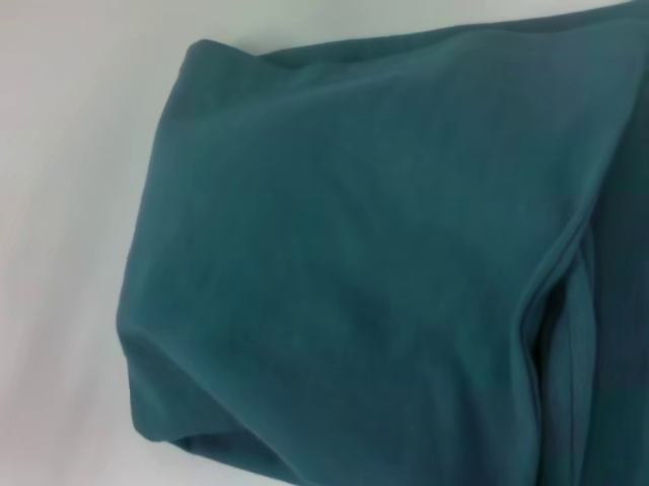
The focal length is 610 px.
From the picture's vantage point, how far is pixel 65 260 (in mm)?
394

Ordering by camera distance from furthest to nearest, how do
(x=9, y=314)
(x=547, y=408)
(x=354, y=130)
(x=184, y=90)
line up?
(x=9, y=314) → (x=184, y=90) → (x=354, y=130) → (x=547, y=408)

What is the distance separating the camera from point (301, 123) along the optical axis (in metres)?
0.290

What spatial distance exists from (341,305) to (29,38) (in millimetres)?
366

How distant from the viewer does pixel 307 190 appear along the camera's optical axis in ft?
0.904

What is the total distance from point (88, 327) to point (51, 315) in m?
0.035

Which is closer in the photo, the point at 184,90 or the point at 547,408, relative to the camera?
the point at 547,408

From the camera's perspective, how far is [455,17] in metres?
0.310

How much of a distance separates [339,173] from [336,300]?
0.060 m

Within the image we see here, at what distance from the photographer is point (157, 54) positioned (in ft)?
1.318

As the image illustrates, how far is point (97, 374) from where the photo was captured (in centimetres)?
35.8

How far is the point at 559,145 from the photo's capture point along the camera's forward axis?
250 mm

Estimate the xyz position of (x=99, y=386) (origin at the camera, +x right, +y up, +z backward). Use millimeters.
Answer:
(-132, -81, -355)

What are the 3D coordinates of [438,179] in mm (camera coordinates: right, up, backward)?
(46, 28, -261)

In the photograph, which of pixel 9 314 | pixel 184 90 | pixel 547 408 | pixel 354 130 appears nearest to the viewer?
pixel 547 408

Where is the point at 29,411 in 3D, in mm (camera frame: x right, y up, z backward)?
(-182, -101, -376)

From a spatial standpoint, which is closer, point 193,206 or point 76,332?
point 193,206

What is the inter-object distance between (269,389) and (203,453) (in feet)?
0.246

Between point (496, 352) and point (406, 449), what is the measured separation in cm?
4.9

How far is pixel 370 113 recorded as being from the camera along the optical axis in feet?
0.924

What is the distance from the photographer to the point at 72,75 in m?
0.436

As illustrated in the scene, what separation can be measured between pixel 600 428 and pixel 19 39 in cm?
47.5

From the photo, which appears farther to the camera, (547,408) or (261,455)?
(261,455)
